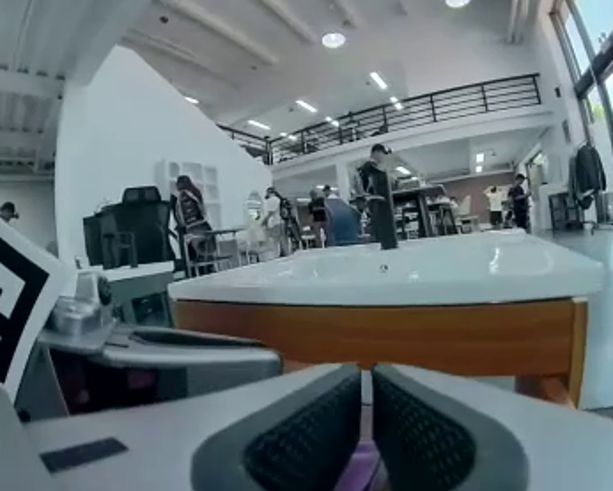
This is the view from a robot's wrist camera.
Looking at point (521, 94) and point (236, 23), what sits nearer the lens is point (521, 94).
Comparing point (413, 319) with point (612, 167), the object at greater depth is point (612, 167).
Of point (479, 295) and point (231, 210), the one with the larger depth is point (231, 210).
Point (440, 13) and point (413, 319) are 7.8 m apart.
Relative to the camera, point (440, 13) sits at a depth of 4.6 m.
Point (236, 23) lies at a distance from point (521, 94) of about 7.2 m.
